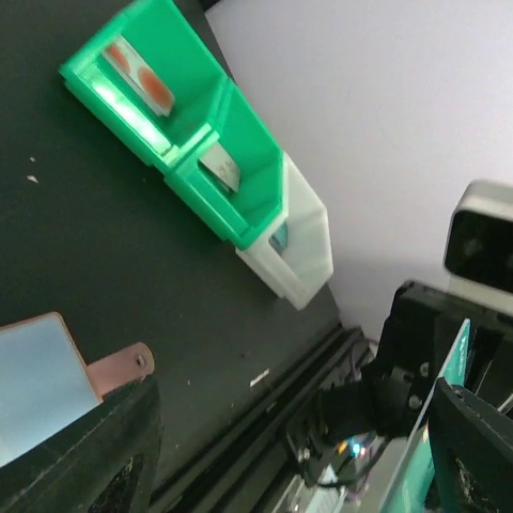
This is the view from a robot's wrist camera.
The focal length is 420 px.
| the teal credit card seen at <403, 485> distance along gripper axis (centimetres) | 1.7 |
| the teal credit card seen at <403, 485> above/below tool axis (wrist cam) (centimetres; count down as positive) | +5.2 |
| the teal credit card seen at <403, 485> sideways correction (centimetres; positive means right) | +3.4 |
